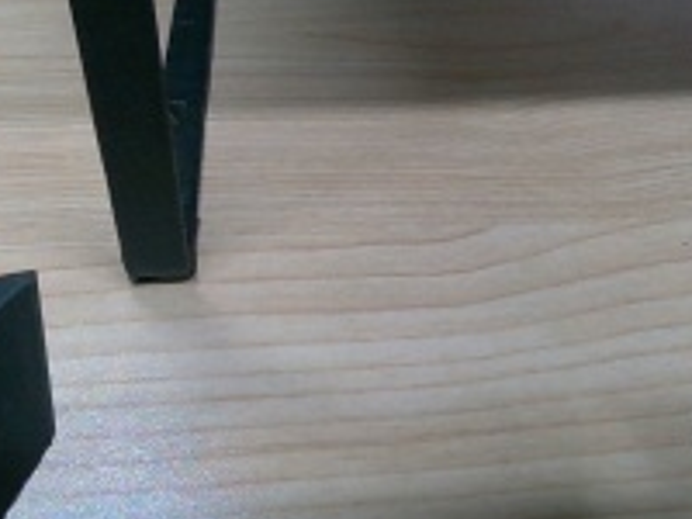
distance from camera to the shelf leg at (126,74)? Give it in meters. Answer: 0.151 m
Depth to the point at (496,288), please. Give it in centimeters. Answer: 19.4 cm
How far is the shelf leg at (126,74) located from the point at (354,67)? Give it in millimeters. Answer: 133 mm
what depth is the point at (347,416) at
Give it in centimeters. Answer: 16.3 cm
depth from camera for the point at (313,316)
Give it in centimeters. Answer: 18.3 cm
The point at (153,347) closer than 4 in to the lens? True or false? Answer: False
